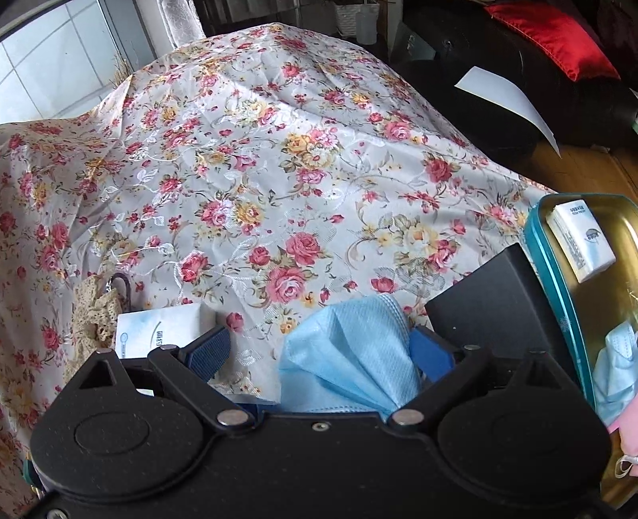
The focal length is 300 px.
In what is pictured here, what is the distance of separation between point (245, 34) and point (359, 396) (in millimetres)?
516

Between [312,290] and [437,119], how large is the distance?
330 millimetres

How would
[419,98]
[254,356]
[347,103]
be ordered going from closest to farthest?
[254,356]
[347,103]
[419,98]

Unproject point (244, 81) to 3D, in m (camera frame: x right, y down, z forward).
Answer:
(-0.095, -0.222, 0.313)

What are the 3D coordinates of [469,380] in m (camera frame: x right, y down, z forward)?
(0.043, 0.035, 0.074)

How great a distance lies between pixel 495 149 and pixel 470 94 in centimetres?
16.1

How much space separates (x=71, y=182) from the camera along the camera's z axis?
235 mm

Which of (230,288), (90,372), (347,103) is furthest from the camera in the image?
(347,103)

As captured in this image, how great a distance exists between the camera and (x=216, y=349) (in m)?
0.111

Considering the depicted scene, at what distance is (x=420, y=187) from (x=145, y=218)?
24.7cm

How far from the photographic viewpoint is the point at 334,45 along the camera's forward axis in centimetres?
39.4

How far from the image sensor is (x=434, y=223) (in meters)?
0.215

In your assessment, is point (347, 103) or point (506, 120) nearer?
point (347, 103)

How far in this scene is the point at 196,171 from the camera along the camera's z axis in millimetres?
264

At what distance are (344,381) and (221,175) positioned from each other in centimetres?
21.0

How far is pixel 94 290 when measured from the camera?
0.612 ft

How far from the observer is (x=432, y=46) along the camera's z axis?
0.595m

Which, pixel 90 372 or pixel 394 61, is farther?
pixel 394 61

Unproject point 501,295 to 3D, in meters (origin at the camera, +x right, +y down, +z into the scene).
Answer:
(0.093, 0.018, 0.134)

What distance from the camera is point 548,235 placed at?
0.220 m

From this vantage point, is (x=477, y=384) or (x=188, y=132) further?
(x=188, y=132)

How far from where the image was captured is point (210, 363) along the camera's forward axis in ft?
0.344

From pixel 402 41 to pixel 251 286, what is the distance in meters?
0.942
